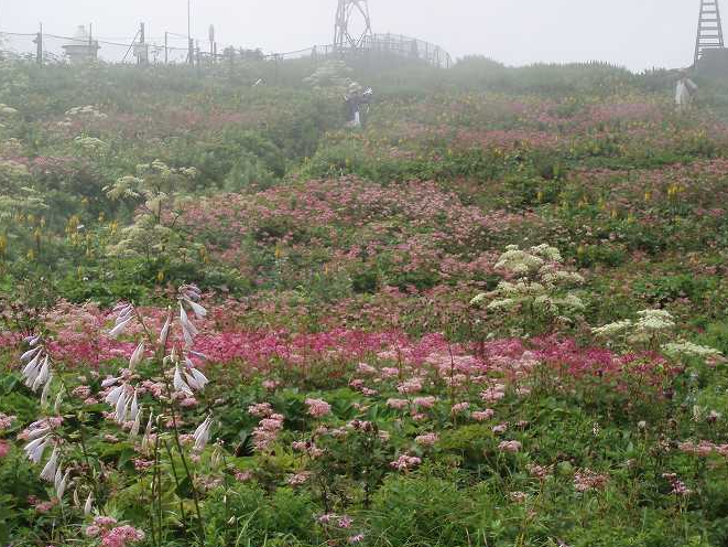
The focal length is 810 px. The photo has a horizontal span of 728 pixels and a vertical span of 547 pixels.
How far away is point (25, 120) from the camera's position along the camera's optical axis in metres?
21.2

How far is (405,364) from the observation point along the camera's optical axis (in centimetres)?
677

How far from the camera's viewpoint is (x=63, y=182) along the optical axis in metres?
15.7

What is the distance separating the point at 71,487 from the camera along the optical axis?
4063 mm

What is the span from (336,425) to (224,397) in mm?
894

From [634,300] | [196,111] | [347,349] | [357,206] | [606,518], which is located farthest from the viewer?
[196,111]

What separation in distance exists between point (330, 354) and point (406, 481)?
249cm

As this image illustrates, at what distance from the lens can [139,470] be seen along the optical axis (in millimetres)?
4803

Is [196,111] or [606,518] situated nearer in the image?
[606,518]

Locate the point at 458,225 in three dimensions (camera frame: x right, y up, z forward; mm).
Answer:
(1656, 836, 14104)

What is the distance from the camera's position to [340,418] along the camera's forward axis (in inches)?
234

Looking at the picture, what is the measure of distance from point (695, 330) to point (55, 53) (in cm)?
2892

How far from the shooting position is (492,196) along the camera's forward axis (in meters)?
16.3

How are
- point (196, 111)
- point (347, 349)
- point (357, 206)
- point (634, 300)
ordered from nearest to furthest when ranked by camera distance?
point (347, 349)
point (634, 300)
point (357, 206)
point (196, 111)

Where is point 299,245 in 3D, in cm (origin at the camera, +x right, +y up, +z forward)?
(-106, 46, 1314)

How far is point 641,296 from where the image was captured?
10983 millimetres

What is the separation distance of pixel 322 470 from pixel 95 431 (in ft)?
6.04

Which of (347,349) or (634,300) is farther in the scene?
(634,300)

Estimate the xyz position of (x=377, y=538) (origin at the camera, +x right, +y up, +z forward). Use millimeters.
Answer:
(71, -1422, 4290)

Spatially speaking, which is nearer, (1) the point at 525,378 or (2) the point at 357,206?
(1) the point at 525,378

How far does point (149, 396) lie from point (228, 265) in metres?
5.93

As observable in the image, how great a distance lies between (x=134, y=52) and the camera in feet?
114

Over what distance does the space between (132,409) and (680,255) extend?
12.1 m
